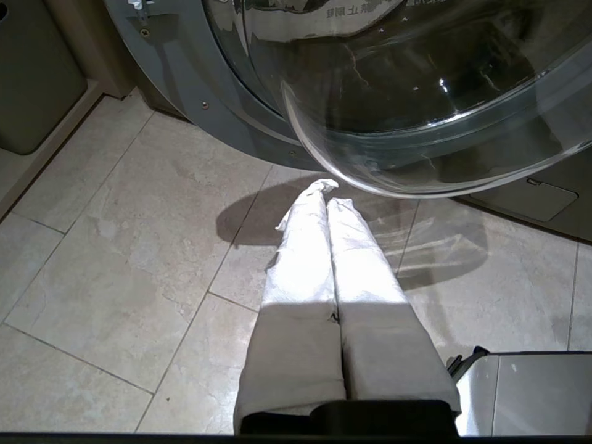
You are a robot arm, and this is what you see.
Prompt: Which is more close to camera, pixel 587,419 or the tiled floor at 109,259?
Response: pixel 587,419

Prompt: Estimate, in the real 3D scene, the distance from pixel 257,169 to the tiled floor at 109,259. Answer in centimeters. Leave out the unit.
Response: 38.9

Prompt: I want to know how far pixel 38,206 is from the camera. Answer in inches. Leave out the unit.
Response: 36.2

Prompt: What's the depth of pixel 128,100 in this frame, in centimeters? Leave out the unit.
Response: 106.8

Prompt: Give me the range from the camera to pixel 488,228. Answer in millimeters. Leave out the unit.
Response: 857

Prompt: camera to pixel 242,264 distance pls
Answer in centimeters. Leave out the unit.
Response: 83.4

